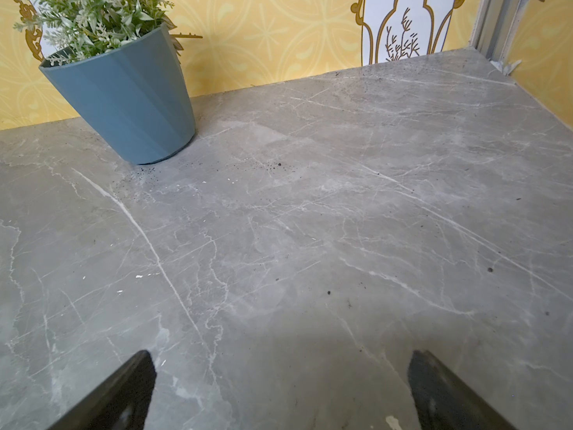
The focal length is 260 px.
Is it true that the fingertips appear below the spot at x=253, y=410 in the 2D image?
no
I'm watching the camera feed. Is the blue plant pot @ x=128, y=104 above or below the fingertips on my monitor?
above
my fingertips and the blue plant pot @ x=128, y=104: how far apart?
approx. 29.8 centimeters
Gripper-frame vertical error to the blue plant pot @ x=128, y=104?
5.9 centimeters up
